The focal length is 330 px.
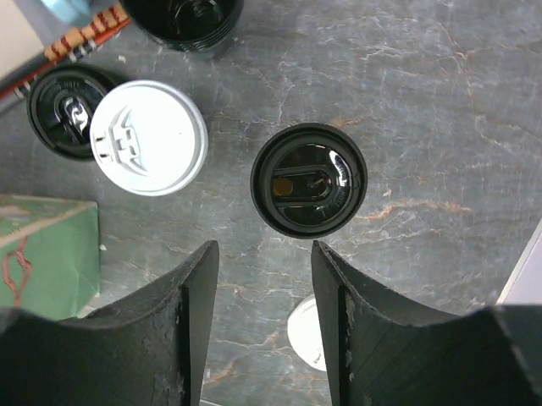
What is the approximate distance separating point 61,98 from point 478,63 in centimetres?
41.3

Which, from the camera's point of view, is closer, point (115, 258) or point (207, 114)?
point (207, 114)

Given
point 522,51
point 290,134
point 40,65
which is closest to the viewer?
point 290,134

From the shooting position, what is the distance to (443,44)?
0.343m

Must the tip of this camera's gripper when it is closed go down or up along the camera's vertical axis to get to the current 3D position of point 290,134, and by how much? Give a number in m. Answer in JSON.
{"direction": "up", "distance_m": 0.072}

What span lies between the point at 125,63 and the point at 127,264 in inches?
8.53

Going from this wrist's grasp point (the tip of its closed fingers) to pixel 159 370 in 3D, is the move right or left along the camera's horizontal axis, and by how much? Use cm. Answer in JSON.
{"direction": "left", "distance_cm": 2.1}

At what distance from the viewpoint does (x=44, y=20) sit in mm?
321

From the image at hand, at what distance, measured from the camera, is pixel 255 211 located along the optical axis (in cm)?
37.0

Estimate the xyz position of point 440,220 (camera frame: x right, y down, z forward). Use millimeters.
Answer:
(198, 19, 380)

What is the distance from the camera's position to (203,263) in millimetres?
116

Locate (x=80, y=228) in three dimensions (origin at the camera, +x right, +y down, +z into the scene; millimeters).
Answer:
(-187, 25, 326)

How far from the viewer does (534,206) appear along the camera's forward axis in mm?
381

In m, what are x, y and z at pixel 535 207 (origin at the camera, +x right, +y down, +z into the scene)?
(0.310, 0.005, 0.382)

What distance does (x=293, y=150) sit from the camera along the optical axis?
23.6cm

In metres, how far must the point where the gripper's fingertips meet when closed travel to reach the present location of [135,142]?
0.159

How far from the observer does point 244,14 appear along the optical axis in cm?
33.1

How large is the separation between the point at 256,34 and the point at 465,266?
355 millimetres

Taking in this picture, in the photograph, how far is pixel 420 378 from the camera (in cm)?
5.2

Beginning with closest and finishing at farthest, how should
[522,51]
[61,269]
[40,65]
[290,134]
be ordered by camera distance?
[290,134]
[61,269]
[40,65]
[522,51]

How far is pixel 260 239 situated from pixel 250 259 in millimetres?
26

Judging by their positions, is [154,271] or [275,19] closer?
[275,19]

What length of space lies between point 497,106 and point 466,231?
0.468ft

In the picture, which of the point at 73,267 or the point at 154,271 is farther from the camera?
the point at 154,271

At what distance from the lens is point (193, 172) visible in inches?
10.39

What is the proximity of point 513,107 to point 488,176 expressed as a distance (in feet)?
0.255

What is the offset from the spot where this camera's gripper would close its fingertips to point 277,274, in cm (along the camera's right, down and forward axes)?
(1.1, 6.2, 23.6)
